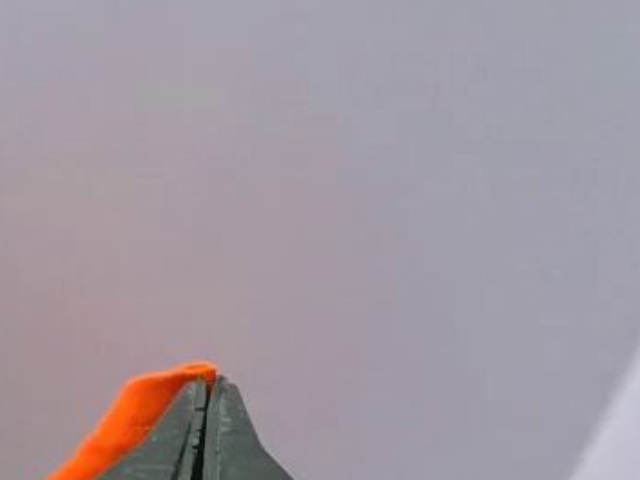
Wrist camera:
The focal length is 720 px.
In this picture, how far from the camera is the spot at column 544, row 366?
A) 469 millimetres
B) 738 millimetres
B
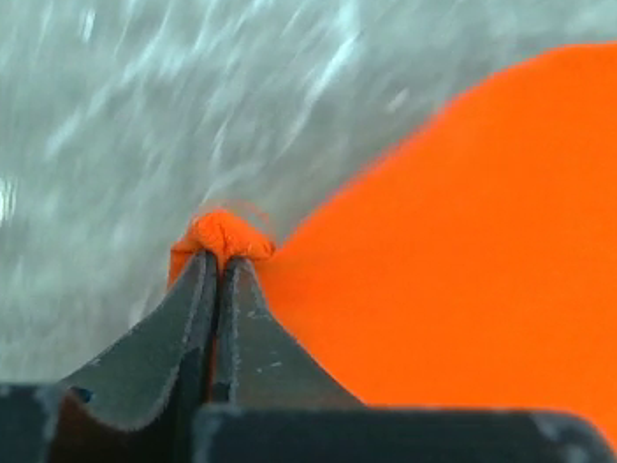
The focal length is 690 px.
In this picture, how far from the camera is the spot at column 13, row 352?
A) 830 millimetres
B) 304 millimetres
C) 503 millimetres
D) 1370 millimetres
B
